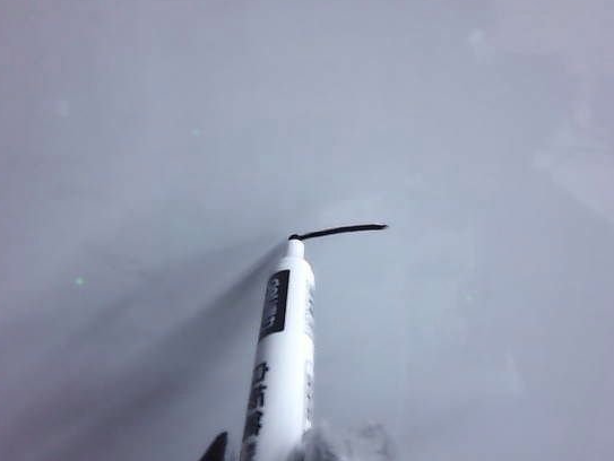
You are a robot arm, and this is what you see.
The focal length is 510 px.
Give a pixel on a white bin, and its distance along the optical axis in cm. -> white bin not visible
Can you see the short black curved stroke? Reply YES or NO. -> YES
